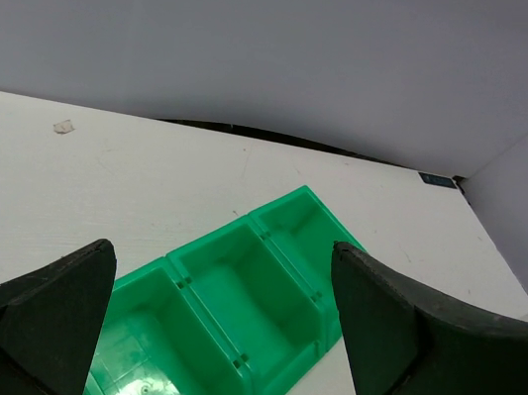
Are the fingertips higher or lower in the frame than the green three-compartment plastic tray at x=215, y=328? The fingertips are higher in the frame.
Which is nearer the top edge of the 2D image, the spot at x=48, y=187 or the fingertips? The spot at x=48, y=187 is closer to the top edge than the fingertips.
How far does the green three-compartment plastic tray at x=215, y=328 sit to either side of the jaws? That's 1.3 cm left.
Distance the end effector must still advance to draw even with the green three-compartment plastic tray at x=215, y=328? Estimated 5.9 cm.
